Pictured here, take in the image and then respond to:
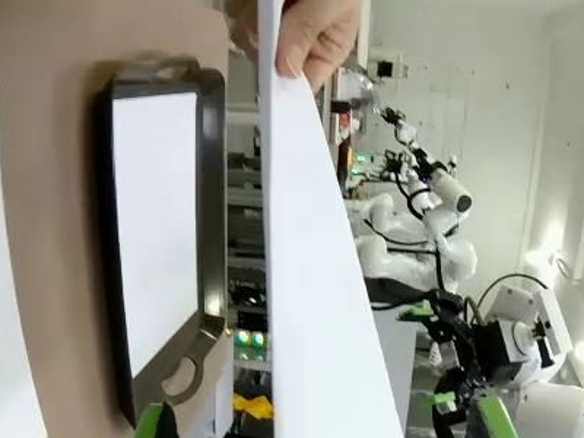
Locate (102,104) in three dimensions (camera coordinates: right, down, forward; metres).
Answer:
(-0.164, -0.100, 0.431)

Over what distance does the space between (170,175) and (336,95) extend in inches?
57.87

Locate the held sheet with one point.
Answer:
[320, 332]

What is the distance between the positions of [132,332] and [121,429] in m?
0.113

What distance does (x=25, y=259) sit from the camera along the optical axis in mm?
369

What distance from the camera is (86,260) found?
17.99 inches

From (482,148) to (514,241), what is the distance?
1.049 metres

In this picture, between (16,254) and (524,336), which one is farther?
(524,336)

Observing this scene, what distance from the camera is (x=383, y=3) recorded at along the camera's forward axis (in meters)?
4.911

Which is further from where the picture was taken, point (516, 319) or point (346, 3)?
point (516, 319)

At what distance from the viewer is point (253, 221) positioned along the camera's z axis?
2640mm

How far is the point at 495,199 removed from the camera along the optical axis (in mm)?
5167

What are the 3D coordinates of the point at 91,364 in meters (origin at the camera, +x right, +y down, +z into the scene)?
(-0.196, 0.138, 0.473)

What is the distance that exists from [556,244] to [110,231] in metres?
4.783

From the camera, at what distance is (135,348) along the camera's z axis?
21.59 inches

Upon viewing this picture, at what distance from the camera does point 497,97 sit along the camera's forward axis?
16.119 ft

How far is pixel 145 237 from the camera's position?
0.557 metres

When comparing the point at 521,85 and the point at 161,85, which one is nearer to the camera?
the point at 161,85
